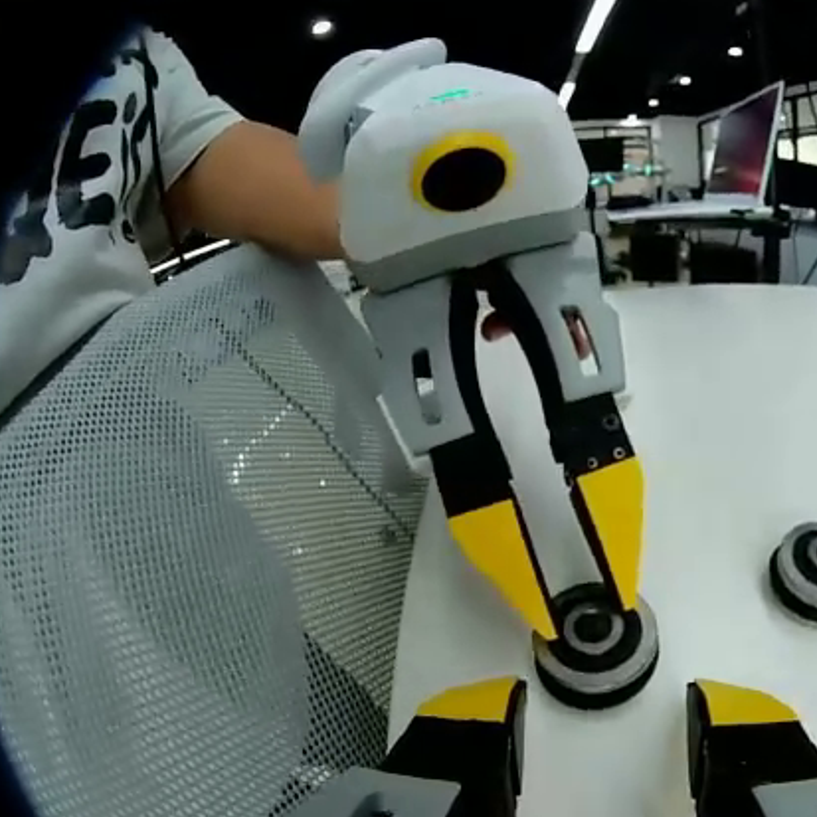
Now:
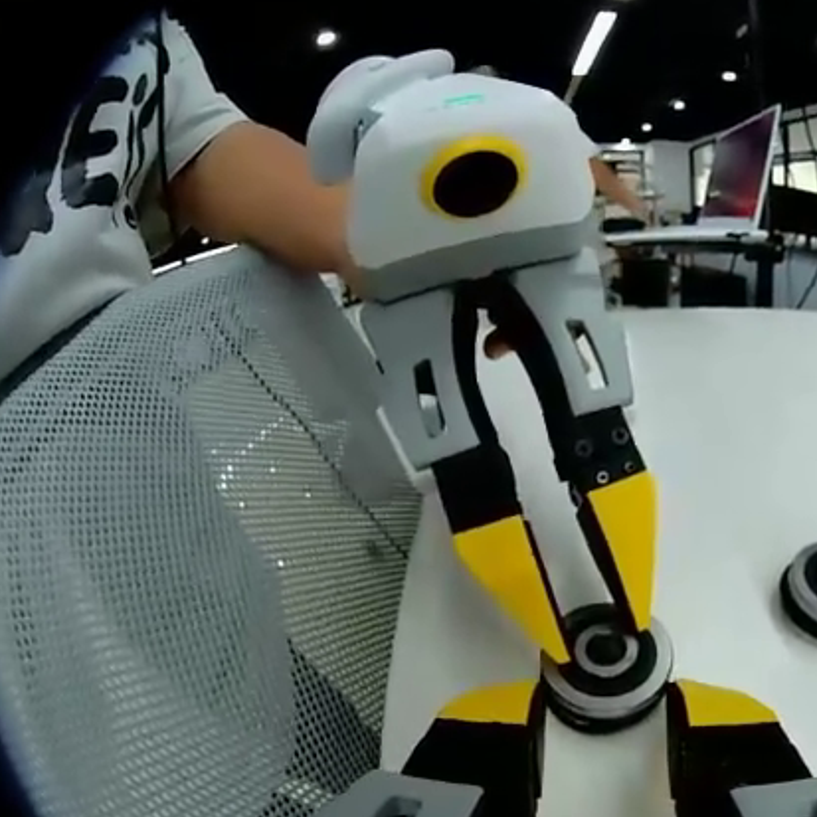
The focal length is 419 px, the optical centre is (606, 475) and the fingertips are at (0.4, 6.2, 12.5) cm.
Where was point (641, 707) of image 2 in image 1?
[626, 682]
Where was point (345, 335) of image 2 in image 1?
[347, 322]
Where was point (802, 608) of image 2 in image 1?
[789, 588]
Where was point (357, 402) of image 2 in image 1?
[361, 387]
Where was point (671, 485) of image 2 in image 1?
[663, 464]
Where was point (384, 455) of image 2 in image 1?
[389, 441]
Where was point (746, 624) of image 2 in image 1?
[735, 603]
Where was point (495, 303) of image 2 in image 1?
[492, 288]
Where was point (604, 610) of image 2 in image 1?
[594, 589]
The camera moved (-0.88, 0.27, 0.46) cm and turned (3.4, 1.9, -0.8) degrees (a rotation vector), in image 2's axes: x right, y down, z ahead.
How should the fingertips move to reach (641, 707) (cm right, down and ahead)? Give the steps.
Same point in image 1: (626, 682)
Lens distortion: large, but it mostly cancels out here
With the camera's turn undone = (626, 682) rotated by (-3.4, -1.9, 0.8) degrees = (609, 714)
Parallax in x = 609 − 641 = -32 px
Pixels from centre = 609 − 606 = 3 px
Depth = (focal length × move right − pixels from centre × move ahead) / parallax = (419 × (-0.88) − 3 × 0.46) / (-32) = (-368.72 − 1.38) / (-32) = -370.1 / (-32) = 11.6 cm
Right of the camera ≈ 1.1 cm
Down from the camera ≈ 7.2 cm
Offset = (right, down, depth) − fingertips = (1.1, 7.2, 11.6) − (0.4, 6.2, 12.5) = (0.7, 1.0, -0.9) cm
Would the fingertips close on that exact spot? maybe
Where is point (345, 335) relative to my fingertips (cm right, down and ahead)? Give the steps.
Same point in image 1: (347, 322)
Lens distortion: too large to triangulate
Depth ≈ 22.5 cm
Right of the camera ≈ -17.1 cm
Down from the camera ≈ -9.2 cm
Offset = (right, down, depth) − fingertips = (-17.1, -9.2, 22.5) − (0.4, 6.2, 12.5) = (-17.5, -15.4, 10.0) cm
Would the fingertips close on that exact spot? no
